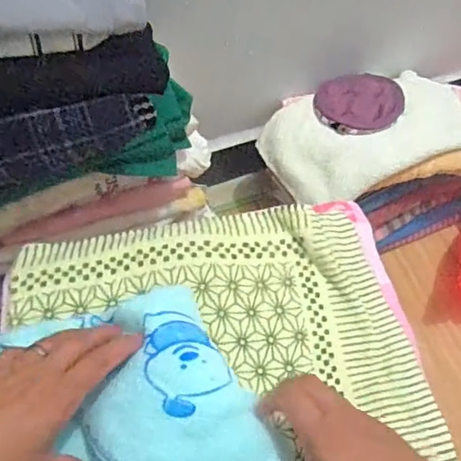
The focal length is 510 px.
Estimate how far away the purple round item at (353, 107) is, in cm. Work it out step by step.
Opposite edges: (312, 106), (405, 100)
True size ~ 14.5 cm
Apparent size = sqrt((405 - 312)**2 + (106 - 100)**2) = 93 px
Depth = focal length * true size / apparent size = 510 * 14.5 / 93 = 79.5 cm
